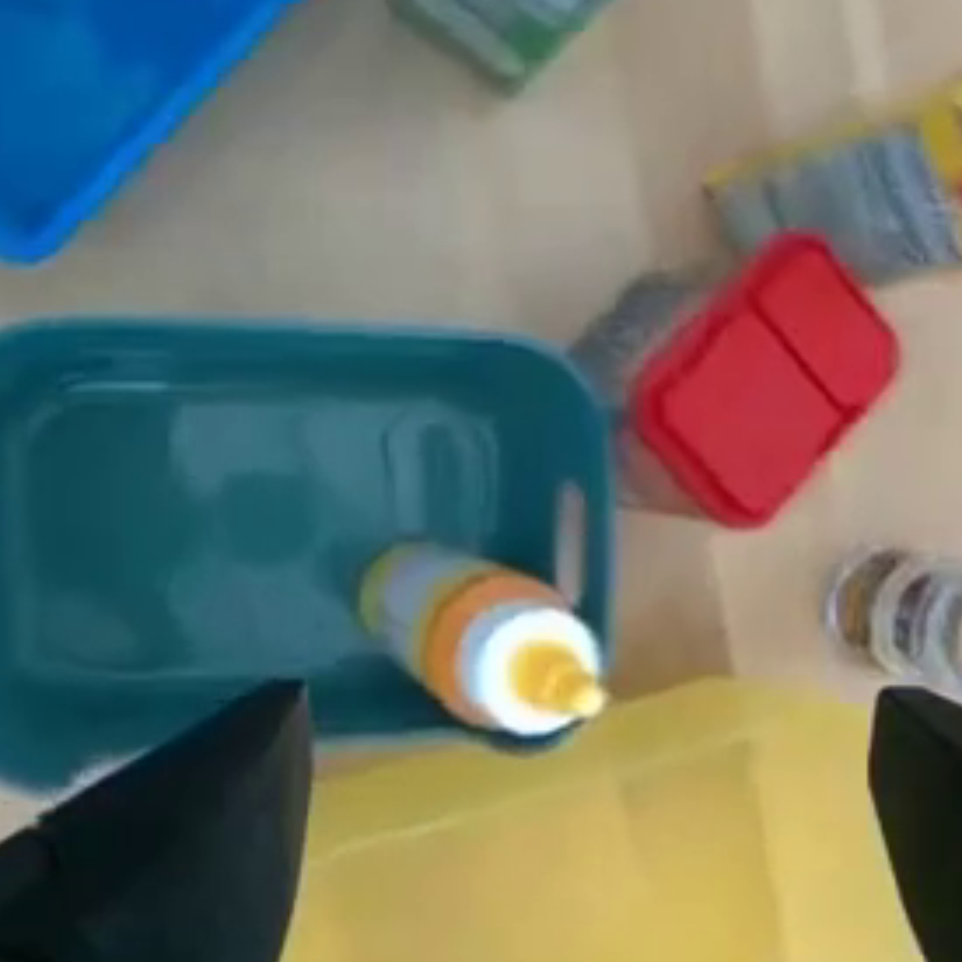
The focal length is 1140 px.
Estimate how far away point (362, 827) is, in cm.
29.3
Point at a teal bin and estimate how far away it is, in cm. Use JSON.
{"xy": [180, 467], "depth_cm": 30.3}
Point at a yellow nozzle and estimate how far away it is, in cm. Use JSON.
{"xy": [554, 683], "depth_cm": 23.3}
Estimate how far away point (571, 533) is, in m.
0.296
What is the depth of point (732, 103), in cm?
34.8
